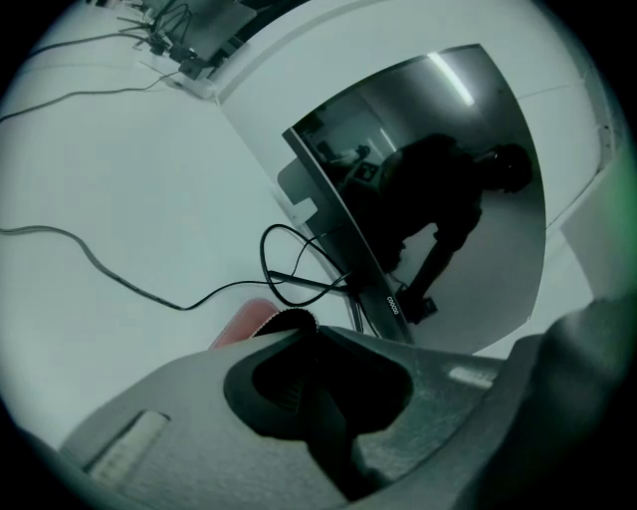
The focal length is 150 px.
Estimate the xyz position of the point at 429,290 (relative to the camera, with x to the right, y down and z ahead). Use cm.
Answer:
(18.5, 6.1, 21.0)

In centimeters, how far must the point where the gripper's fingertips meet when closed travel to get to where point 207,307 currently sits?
10.4

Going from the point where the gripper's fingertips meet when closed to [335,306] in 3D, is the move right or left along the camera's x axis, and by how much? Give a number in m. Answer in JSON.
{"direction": "right", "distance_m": 0.031}

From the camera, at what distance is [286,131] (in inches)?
6.51

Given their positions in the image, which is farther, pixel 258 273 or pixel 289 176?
pixel 289 176

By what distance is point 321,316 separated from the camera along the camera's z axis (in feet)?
0.799

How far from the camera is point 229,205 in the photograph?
0.184 m

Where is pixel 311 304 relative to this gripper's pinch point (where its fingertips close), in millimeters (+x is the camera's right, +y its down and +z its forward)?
(-17, 29, 124)

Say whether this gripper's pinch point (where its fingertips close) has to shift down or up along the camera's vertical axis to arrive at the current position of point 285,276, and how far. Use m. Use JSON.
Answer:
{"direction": "up", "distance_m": 0.021}

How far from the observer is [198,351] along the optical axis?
0.286ft

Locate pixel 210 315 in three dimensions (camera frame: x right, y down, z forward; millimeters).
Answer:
(-93, 55, 110)

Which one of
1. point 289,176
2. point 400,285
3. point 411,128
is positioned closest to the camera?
point 411,128

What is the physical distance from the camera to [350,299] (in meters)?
0.345

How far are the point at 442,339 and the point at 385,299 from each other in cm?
19.3

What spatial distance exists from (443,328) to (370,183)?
31.2cm

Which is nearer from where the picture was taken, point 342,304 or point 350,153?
point 350,153

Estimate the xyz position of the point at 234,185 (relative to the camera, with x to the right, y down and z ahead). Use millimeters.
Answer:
(-129, -106, 207)

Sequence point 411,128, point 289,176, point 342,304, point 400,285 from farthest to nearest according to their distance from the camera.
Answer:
point 342,304 → point 289,176 → point 400,285 → point 411,128

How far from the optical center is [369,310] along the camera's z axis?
37.0 centimetres

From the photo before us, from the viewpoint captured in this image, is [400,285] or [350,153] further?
[400,285]

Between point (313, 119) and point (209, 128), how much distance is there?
21.7 cm

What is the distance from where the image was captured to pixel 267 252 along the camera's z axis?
0.207m

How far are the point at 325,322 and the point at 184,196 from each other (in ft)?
0.886

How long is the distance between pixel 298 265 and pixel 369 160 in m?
0.187

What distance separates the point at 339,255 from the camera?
0.325 m

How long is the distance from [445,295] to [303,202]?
0.318 m

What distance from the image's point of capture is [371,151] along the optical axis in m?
0.157
